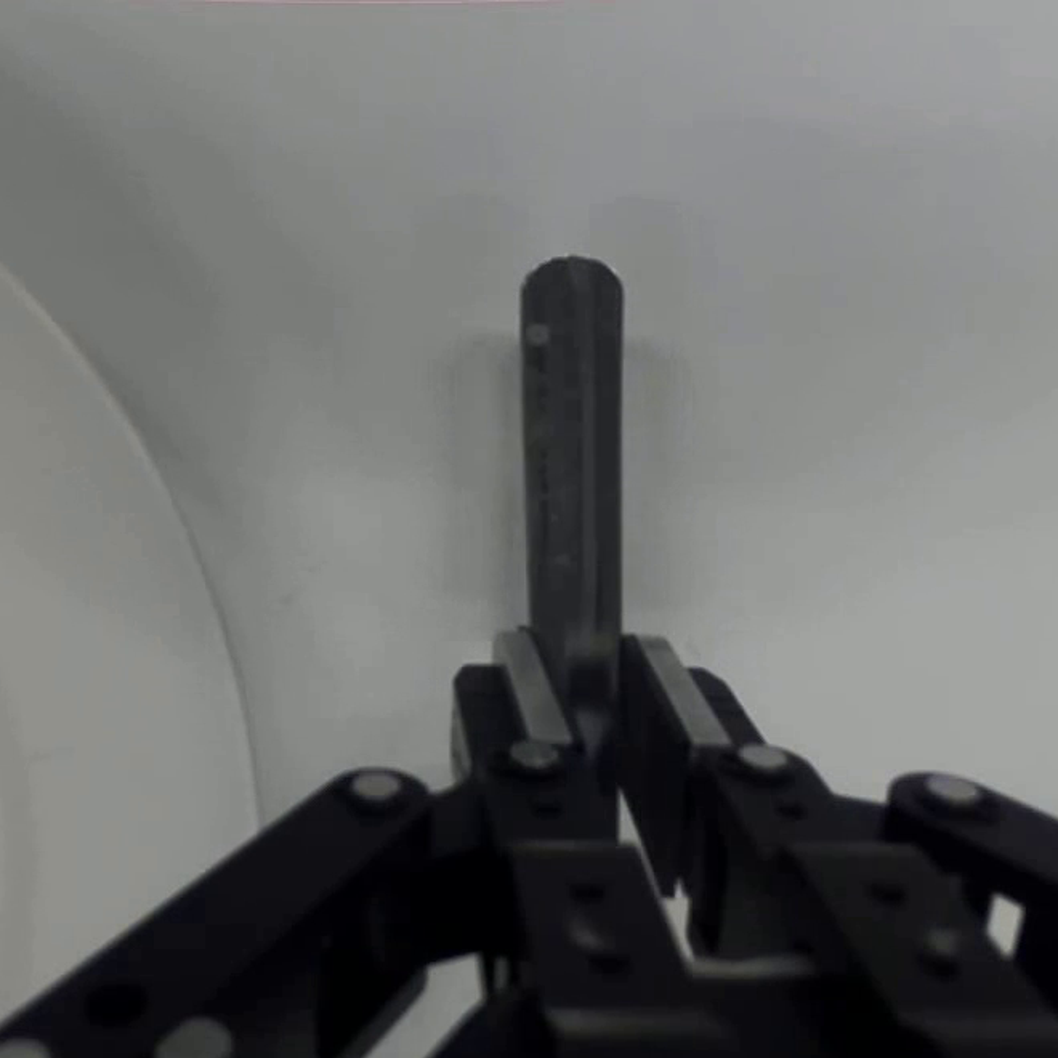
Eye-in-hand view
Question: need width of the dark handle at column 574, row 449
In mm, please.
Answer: approximately 15 mm

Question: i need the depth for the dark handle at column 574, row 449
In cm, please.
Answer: approximately 16.5 cm

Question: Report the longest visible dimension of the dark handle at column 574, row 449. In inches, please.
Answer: approximately 2.5 in

